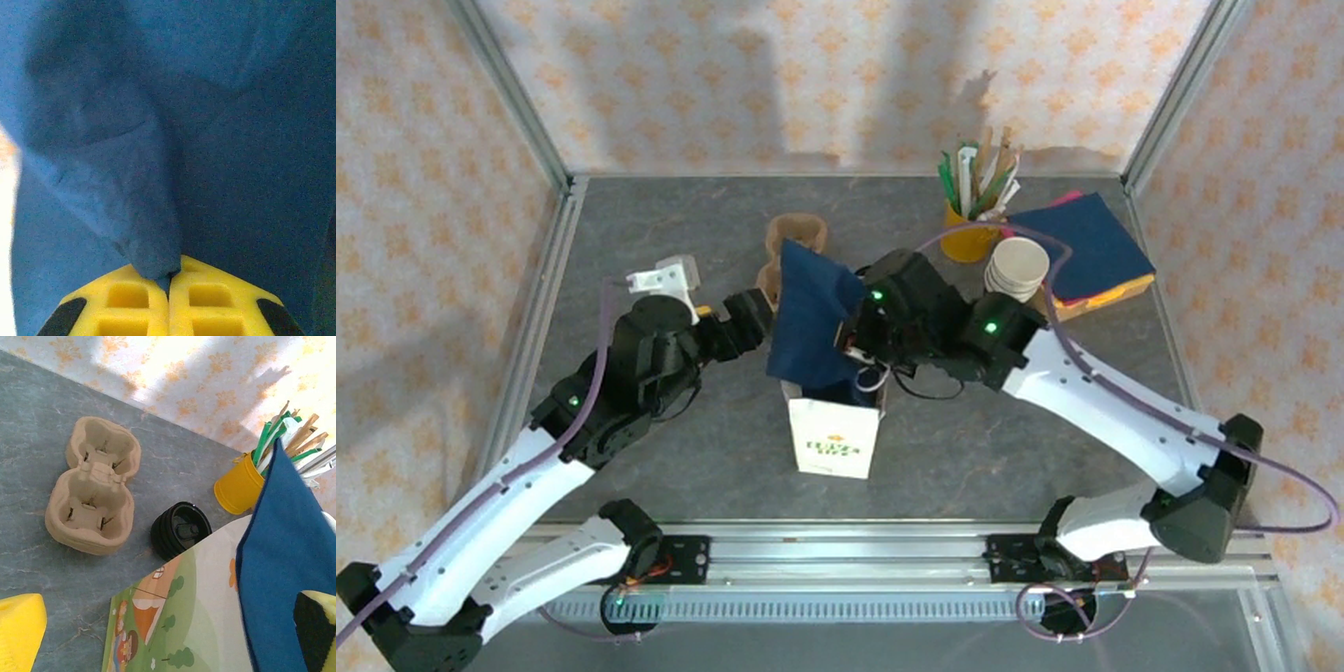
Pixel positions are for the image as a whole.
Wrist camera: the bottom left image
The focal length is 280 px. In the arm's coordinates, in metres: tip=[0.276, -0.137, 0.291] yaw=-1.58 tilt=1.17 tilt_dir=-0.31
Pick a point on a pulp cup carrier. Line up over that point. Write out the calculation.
Pulp cup carrier: at (92, 497)
Going straight down, the gripper lands at: (21, 670)
Gap right in the picture ≈ 0.027 m
Gap up in the picture ≈ 0.208 m
Picture right, in the arm's axes = (cos(yaw), sin(yaw)) = (cos(-1.58), sin(-1.58)) = (-0.009, -1.000)
Picture up, in the arm's axes = (-sin(yaw), cos(yaw)) = (1.000, -0.009)
Move = gap right * picture right + gap up * picture up = 0.027 * (-0.009, -1.000) + 0.208 * (1.000, -0.009) = (0.208, -0.029) m
Target = tip + move = (0.276, -0.137) + (0.208, -0.029) = (0.484, -0.166) m
Distance to move = sqrt(0.208^2 + (-0.029)^2) = 0.210 m
Lined up to begin with (within 0.02 m)? 0.210 >= 0.02, so no
